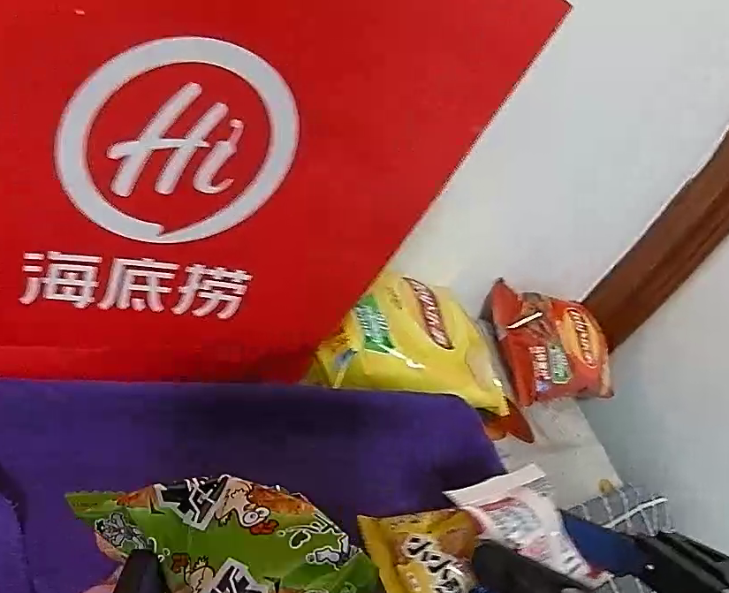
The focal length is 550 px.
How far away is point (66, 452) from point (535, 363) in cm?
41.1

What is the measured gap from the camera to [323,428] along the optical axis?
0.992 ft

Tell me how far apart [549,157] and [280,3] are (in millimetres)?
335

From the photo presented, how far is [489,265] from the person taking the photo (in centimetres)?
51.7

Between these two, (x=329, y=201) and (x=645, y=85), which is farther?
(x=645, y=85)

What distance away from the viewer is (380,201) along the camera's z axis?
0.230 meters

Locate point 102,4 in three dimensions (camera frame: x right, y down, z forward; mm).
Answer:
(-67, -90, 129)

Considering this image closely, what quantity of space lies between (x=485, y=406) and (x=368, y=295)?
5.26 inches

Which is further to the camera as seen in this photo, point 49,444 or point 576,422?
point 576,422

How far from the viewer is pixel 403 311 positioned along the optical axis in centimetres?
38.7

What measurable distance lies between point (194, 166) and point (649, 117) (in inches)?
17.36

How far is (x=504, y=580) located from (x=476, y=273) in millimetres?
362

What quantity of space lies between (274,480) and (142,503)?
0.536 feet

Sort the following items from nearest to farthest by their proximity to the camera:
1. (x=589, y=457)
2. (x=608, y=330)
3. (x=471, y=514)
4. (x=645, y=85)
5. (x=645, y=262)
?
(x=471, y=514) < (x=645, y=85) < (x=589, y=457) < (x=645, y=262) < (x=608, y=330)

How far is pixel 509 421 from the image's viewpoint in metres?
0.457

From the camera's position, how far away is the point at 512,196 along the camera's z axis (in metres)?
0.454

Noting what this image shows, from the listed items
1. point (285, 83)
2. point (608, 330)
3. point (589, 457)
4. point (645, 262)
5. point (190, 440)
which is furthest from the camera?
point (608, 330)

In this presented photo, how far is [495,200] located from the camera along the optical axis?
450 mm

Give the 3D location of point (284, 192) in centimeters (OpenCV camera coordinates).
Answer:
(-2.9, -4.1, 21.0)

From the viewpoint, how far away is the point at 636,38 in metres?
0.366

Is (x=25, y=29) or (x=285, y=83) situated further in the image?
(x=285, y=83)

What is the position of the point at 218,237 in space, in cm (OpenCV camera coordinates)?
(-5.7, -2.5, 21.1)

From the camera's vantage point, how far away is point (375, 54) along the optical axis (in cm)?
17.9
